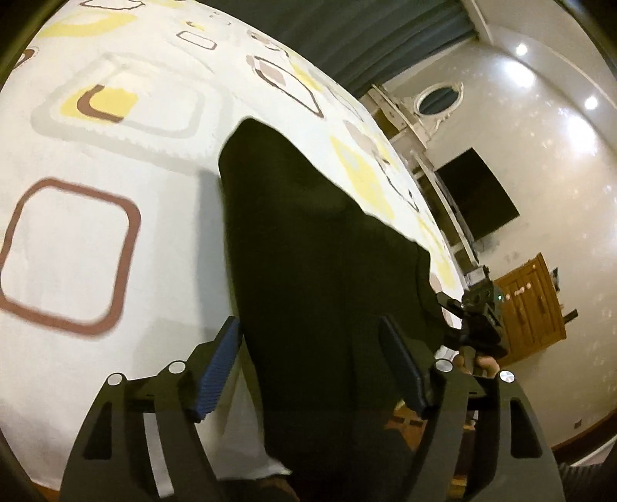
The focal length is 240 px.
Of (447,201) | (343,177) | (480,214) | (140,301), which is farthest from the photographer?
(447,201)

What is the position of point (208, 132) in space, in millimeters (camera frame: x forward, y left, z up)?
(215, 112, 138)

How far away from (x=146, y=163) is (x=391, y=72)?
3.497 m

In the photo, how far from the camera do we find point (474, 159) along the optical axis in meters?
1.679

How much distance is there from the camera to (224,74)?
1.003 feet

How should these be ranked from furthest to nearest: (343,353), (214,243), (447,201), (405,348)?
(447,201) → (214,243) → (343,353) → (405,348)

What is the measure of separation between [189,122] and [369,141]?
759 millimetres

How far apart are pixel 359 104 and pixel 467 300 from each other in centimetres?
155.7

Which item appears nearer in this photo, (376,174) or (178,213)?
(178,213)

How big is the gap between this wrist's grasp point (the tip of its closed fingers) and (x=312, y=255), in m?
0.044

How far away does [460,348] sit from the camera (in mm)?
289

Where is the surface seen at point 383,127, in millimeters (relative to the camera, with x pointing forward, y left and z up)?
(2320, -835, 1499)

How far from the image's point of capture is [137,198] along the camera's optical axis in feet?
0.431

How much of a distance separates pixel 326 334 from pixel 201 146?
0.208 meters

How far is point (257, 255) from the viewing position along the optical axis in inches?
5.54

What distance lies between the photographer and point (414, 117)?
2263mm

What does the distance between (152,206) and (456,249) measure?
2.000 metres

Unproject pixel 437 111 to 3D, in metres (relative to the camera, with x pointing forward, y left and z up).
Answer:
(2.270, -1.619, 1.882)

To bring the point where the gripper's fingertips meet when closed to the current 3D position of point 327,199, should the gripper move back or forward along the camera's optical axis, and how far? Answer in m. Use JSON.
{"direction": "forward", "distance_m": 0.080}

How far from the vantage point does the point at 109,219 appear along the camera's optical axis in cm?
11.1

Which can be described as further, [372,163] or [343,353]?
[372,163]

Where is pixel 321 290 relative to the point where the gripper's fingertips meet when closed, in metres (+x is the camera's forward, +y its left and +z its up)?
(0.014, -0.006, 0.015)

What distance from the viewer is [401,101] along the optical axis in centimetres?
247.0

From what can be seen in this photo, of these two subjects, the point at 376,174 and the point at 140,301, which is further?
the point at 376,174

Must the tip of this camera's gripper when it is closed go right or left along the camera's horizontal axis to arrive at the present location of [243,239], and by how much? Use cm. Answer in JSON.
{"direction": "left", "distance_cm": 4.2}

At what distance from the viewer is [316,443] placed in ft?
0.335

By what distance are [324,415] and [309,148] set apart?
0.382 meters
